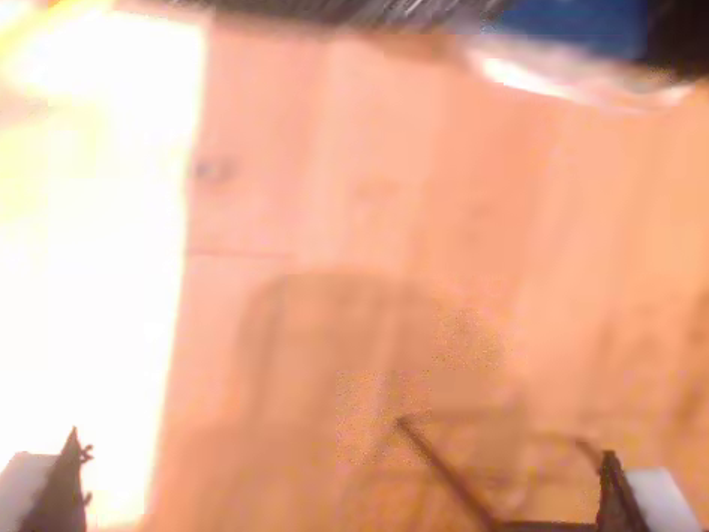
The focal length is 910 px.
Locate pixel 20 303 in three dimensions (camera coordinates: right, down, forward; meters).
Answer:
(-0.102, 0.011, 0.280)

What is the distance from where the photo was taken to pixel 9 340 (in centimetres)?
28.3

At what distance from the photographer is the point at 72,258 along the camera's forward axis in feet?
0.933

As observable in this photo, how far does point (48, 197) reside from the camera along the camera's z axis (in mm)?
271

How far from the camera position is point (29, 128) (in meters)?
0.258

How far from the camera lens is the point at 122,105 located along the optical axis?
10.46 inches

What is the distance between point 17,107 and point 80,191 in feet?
0.108

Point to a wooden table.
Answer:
(454, 267)

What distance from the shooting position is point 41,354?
29.0 cm

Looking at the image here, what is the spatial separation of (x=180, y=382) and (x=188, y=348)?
0.017 m

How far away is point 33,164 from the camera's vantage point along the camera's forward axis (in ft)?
0.862

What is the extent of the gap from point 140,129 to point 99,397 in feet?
0.305

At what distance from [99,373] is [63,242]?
0.159 feet

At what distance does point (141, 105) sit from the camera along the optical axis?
0.272 metres

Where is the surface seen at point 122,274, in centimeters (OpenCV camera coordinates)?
(-7.4, 0.3, 29.1)
